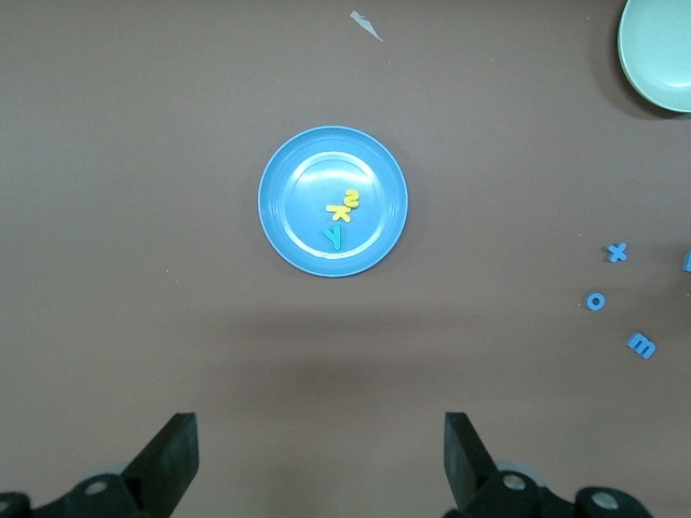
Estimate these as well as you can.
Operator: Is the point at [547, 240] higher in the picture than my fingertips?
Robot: Yes
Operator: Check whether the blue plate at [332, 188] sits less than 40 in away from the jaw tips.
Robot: Yes
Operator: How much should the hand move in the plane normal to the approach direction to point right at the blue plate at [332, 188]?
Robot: 0.5 in left, then 5.1 in up
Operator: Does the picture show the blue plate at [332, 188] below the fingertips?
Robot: No
